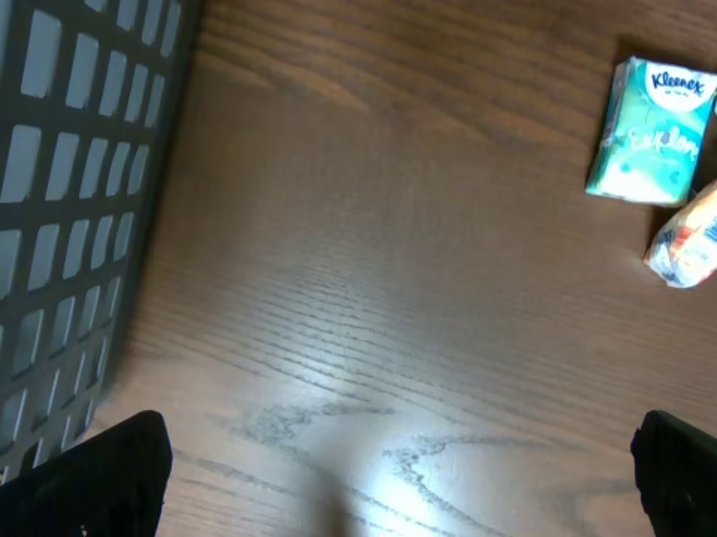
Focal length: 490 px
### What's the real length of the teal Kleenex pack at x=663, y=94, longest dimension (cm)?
About 7.2 cm.

